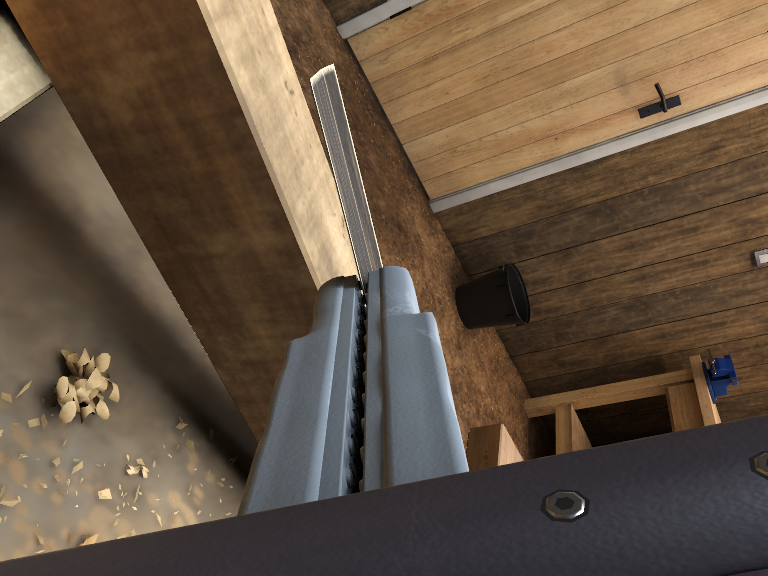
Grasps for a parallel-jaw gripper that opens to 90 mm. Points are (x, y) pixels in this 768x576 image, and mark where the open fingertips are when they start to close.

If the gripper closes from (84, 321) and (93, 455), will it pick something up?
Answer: Yes

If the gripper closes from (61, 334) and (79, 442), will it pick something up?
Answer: Yes

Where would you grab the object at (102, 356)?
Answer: [[60, 327], [92, 447]]

